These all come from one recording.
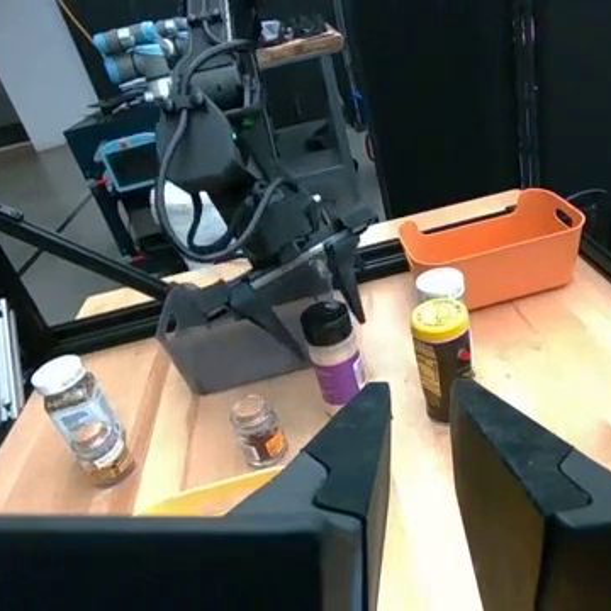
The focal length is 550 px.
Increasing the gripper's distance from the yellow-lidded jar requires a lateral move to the left.
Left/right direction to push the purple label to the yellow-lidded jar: right.
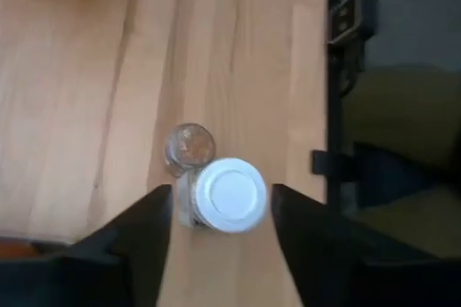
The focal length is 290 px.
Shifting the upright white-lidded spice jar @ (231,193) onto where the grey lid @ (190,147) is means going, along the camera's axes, 2.6 cm left, 2.8 cm up and 5.2 cm forward.
